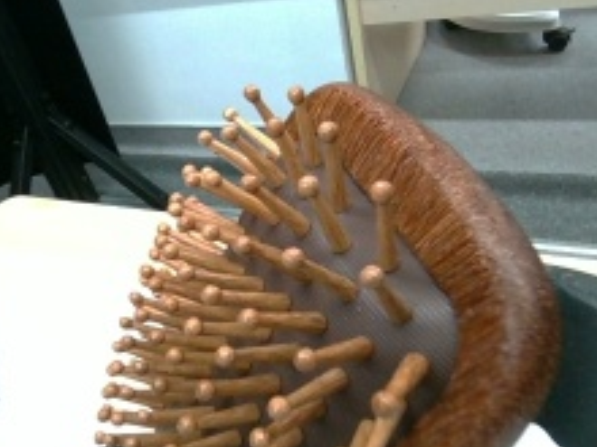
Of the spot at pixel (435, 77) and the spot at pixel (88, 391), which is a longer way from the camera? Answer: the spot at pixel (435, 77)
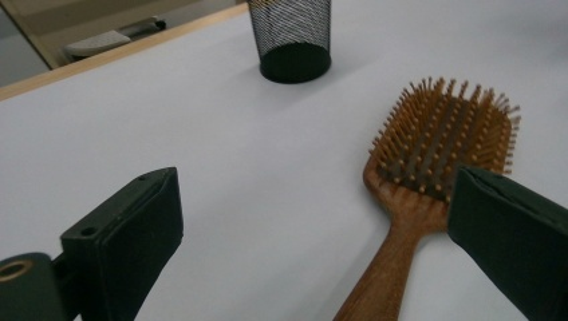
Of the spot at pixel (334, 198) and the spot at pixel (419, 302), which is a longer way from the camera? Answer: the spot at pixel (334, 198)
